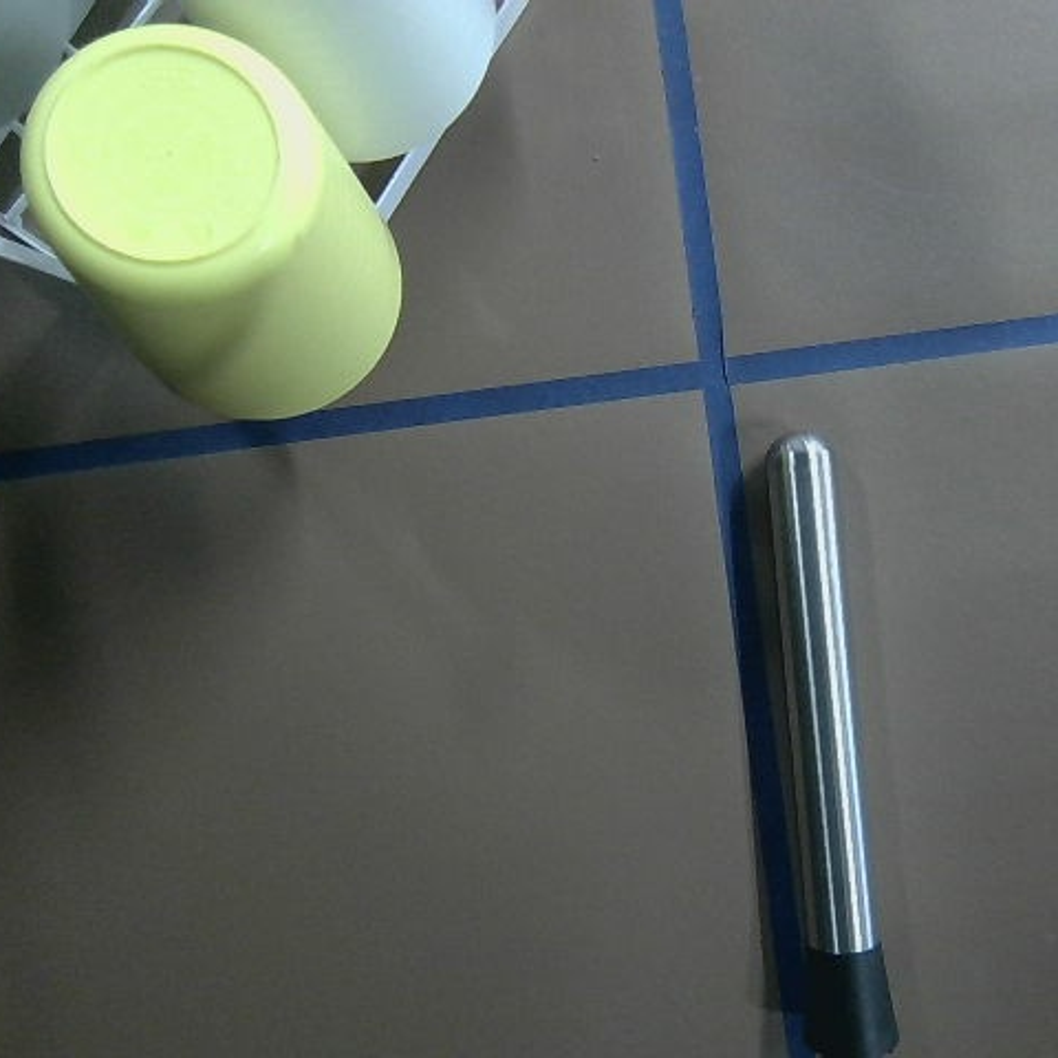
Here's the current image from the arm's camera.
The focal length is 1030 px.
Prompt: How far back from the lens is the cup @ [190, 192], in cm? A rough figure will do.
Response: 20

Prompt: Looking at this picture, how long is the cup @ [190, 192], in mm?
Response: 95

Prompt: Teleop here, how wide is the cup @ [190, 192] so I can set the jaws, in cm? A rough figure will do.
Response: 6

